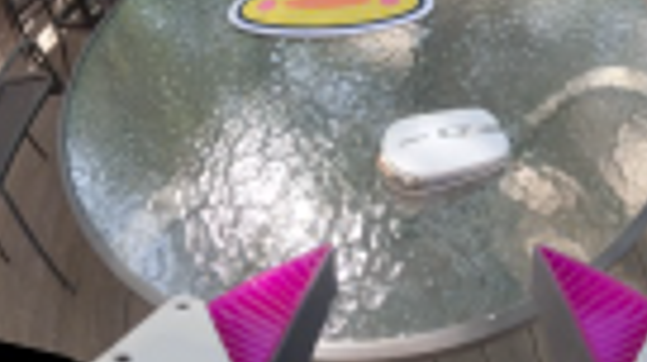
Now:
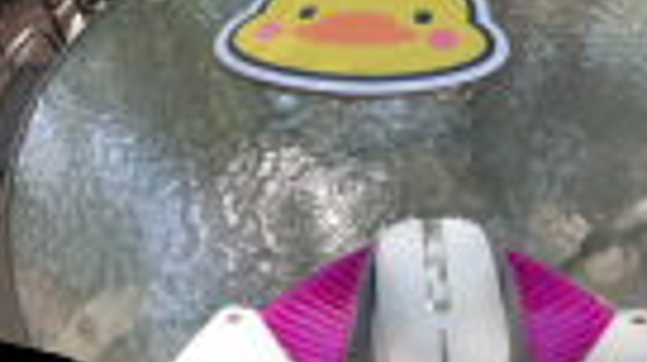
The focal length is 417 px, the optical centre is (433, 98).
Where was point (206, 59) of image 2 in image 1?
[224, 27]
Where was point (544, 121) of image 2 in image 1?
[459, 41]
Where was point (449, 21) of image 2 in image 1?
out of view
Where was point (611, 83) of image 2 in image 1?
[506, 18]
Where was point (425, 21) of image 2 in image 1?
out of view
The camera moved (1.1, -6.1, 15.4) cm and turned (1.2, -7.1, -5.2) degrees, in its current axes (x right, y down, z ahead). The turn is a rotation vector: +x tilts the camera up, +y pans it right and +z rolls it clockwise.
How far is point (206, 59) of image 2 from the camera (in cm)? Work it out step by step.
In image 1: (224, 27)
Lens distortion: too large to triangulate
Depth by eye ≈ 31.6 cm
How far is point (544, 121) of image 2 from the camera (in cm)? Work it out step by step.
In image 1: (459, 41)
Lens distortion: small
With the camera's turn undone = (459, 41) rotated by (-1.2, 7.1, 5.2) degrees = (516, 54)
Disparity in y = 54 - 121 = -67 px
Pixels from centre = 54 - 98 = -44 px
Depth = (focal length * move down - pixels from centre * move ahead) / disparity = (417 * (-6.1) - (-44) * 15.4) / (-67) = (-2543.7 - (-677.6)) / (-67) = -1866.1 / (-67) = 27.9 cm
